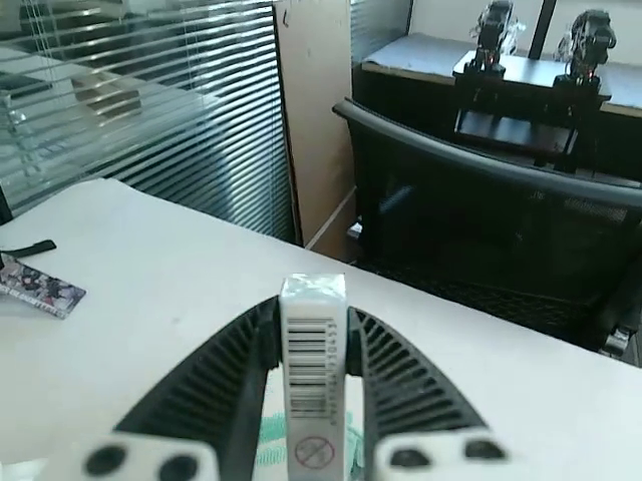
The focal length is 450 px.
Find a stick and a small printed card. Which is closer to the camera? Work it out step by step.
Stick: pixel (313, 372), depth: about 12.8 cm
Small printed card: pixel (40, 286), depth: about 55.8 cm
Comparison: 12.8 < 55.8
Closer: stick
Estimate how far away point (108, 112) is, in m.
0.860
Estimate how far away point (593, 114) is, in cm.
110.8
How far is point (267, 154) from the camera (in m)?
1.356
